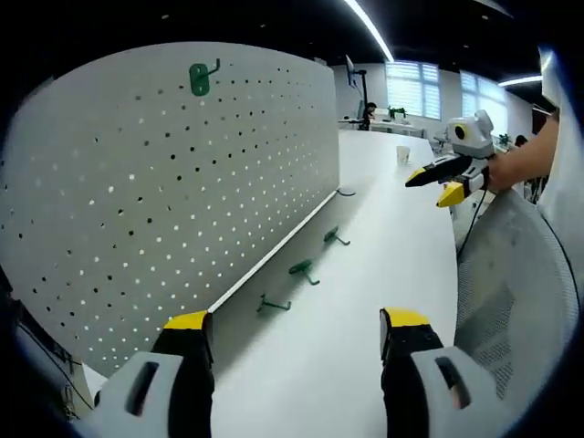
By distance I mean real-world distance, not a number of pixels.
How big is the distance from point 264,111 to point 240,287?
290mm

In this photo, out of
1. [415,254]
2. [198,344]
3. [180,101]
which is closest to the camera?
[198,344]

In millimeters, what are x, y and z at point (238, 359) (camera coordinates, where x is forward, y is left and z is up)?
(201, 74, -180)

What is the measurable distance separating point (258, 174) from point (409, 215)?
376 millimetres

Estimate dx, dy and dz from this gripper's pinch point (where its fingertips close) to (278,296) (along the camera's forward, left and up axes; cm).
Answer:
(16.5, 2.3, -6.5)

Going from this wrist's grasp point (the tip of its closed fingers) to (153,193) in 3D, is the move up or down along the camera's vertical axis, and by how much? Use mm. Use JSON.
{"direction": "up", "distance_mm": 81}

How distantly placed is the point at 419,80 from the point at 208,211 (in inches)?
242.70

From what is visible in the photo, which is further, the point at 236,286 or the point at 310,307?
the point at 236,286

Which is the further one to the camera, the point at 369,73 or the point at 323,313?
the point at 369,73

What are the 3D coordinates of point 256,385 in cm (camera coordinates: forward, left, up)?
(16.9, 4.6, -19.8)

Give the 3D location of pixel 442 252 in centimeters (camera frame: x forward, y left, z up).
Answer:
(30.7, -30.1, -6.0)

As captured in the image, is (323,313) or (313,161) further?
(313,161)

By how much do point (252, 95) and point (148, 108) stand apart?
153mm

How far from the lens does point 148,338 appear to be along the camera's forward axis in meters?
0.17

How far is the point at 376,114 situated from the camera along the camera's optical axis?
3169 millimetres

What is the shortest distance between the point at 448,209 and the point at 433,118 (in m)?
5.59

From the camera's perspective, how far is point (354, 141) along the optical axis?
122.8 cm

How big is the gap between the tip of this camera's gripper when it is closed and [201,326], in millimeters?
63

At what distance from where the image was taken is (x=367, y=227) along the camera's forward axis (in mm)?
409

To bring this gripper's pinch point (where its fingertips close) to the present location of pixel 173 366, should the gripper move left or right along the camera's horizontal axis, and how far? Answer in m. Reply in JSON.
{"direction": "left", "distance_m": 0.043}

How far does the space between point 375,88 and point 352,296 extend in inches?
232.44

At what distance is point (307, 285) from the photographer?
30.2 centimetres

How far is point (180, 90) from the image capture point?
14.7 centimetres

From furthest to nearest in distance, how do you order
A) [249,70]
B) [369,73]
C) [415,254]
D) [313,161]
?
[369,73] → [313,161] → [415,254] → [249,70]

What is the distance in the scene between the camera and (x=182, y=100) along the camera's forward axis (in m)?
0.15

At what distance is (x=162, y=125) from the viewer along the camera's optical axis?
0.484 ft

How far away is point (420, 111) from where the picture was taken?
12.739ft
